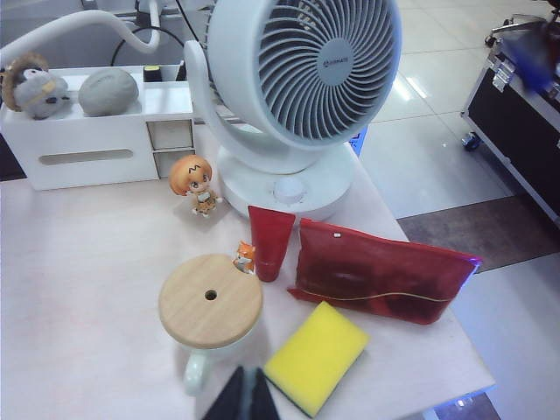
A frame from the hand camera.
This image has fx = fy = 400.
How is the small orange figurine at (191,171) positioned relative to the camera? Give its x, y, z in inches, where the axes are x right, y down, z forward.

(-4.8, -2.0, 19.7)

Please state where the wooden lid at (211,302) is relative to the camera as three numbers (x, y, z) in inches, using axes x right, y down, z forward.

(-3.0, 3.6, 15.7)

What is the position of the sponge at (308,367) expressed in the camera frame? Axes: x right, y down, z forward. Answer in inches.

(0.9, 6.5, 16.4)

